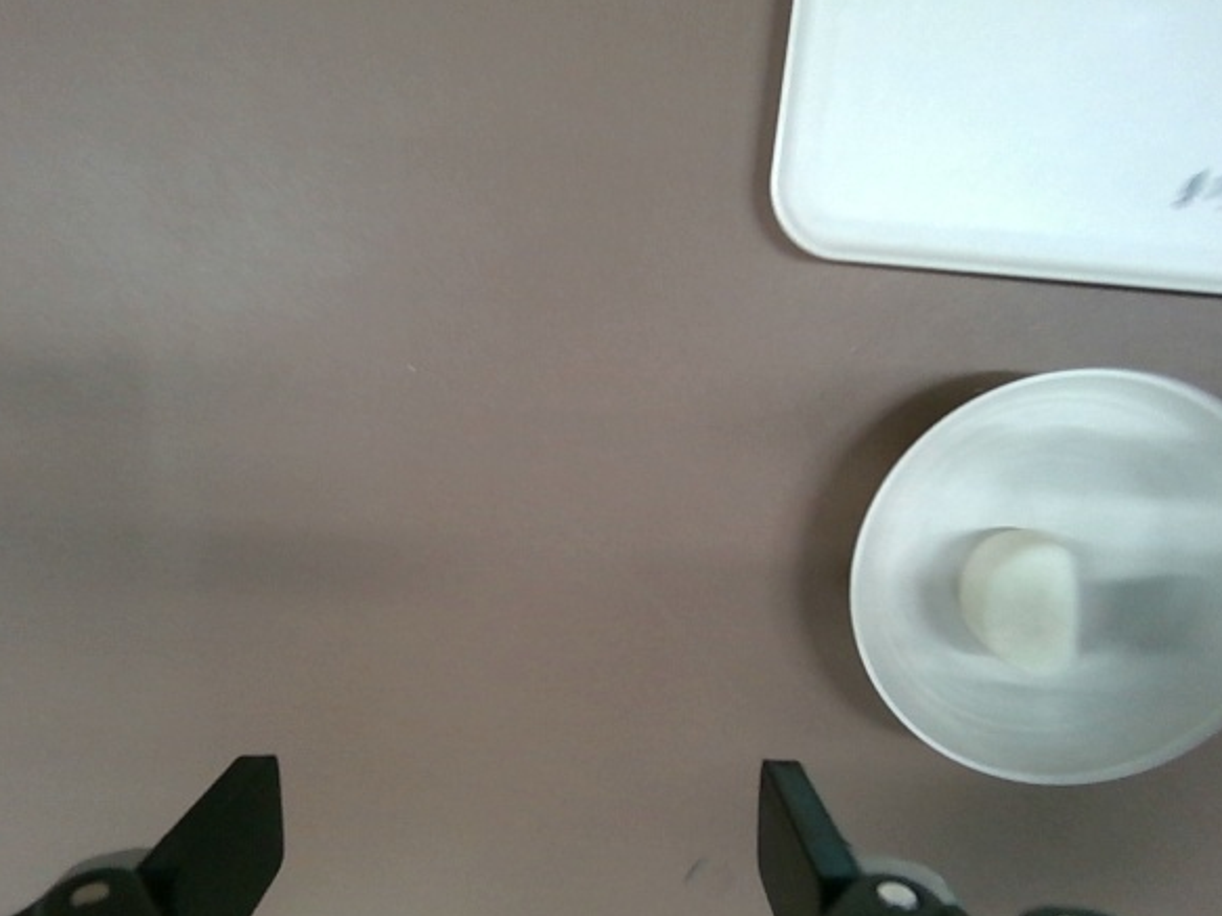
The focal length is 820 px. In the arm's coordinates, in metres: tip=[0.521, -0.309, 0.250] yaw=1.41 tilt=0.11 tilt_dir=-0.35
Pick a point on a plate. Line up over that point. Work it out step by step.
Plate: pixel (1130, 711)
Going straight down, the gripper lands at: (559, 525)
Offset right in the image ≈ 0.290 m
Offset up in the image ≈ -0.100 m
Image right, in the arm's axes = (cos(yaw), sin(yaw)) = (cos(1.41), sin(1.41)) = (0.160, 0.987)
Image up, in the arm's axes = (-sin(yaw), cos(yaw)) = (-0.987, 0.160)
Move = offset right × image right + offset up × image up = 0.290 × (0.160, 0.987) + (-0.100) × (-0.987, 0.160) = (0.145, 0.270) m
New position = tip + move = (0.521, -0.309) + (0.145, 0.270) = (0.666, -0.039) m
Distance to move = √(0.145² + 0.270²) = 0.306 m
Lined up before moving (within 0.02 m)? 0.306 ≥ 0.02, so no
